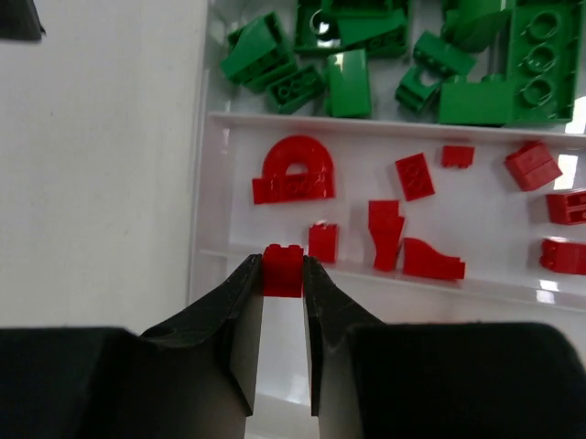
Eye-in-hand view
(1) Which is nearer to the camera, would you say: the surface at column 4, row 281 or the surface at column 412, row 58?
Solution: The surface at column 412, row 58
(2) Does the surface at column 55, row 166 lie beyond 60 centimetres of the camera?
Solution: No
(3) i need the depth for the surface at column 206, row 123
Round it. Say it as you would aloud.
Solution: Twenty centimetres
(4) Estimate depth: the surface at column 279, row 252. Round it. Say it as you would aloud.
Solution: Fifteen centimetres
